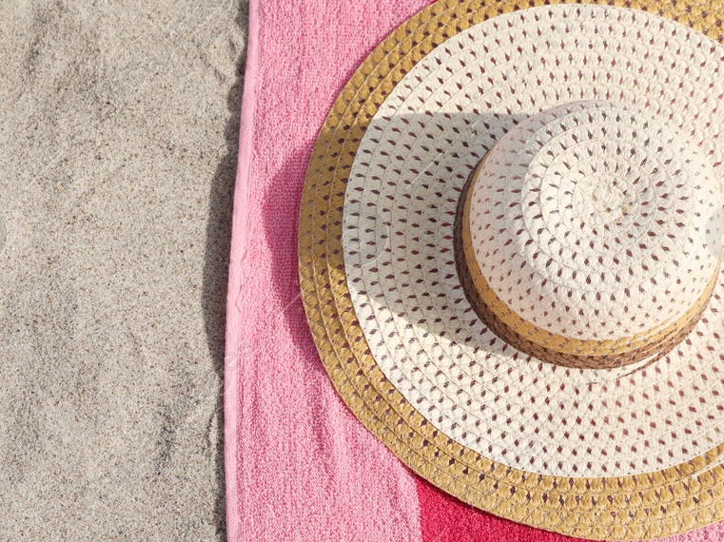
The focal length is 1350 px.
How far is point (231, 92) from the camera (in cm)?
106.4
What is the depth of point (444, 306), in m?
0.93
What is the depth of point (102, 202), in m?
1.04
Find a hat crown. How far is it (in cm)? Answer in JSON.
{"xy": [590, 235], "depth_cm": 85.4}
